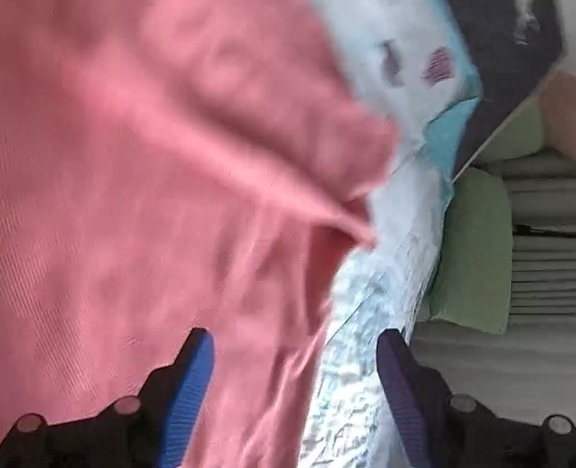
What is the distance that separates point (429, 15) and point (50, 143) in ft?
2.326

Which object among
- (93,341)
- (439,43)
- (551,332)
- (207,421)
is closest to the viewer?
(93,341)

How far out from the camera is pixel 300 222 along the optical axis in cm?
24.1

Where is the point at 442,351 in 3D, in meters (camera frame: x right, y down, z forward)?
(0.546, 0.410, 1.106)

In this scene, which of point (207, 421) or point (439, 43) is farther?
point (439, 43)

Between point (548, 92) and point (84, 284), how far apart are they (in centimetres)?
132.8

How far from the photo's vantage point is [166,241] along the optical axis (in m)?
0.170

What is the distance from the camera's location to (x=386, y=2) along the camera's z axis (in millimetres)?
499

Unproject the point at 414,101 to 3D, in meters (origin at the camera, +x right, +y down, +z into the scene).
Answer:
(0.257, -0.276, 0.654)

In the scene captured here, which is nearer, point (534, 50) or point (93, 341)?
point (93, 341)

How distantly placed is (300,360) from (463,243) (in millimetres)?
889

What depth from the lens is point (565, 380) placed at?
818mm

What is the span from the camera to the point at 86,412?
125 mm

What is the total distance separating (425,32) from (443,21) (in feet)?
0.232

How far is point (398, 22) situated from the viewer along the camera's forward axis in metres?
0.535

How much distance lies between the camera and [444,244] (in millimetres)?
961

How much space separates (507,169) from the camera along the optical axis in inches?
47.09

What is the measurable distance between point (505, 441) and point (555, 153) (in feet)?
4.929

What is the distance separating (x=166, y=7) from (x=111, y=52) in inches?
2.05

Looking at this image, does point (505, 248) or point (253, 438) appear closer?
point (253, 438)

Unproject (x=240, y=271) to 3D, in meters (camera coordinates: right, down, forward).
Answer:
(-0.027, 0.022, 0.202)

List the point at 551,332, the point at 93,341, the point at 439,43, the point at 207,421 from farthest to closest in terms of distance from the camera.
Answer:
the point at 551,332
the point at 439,43
the point at 207,421
the point at 93,341

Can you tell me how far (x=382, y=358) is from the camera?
10.5 centimetres
